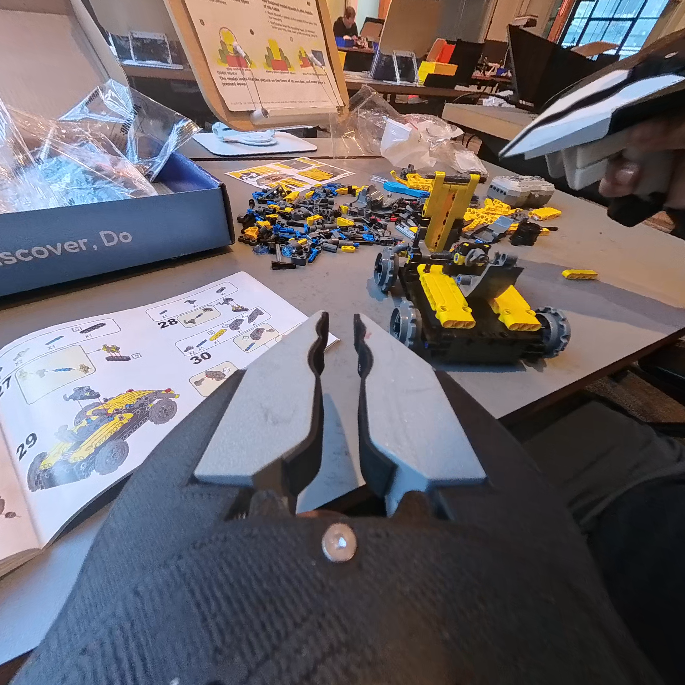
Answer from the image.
The camera sees the spot at x=660, y=549 at a depth of 0.159 m.
The distance from the camera to the spot at x=316, y=367 comes out to 0.113 m.
Looking through the camera, the spot at x=173, y=282 is about 0.255 m away.
Of the spot at x=371, y=497 and the spot at x=157, y=86, the one in front from the camera's view is the spot at x=371, y=497.
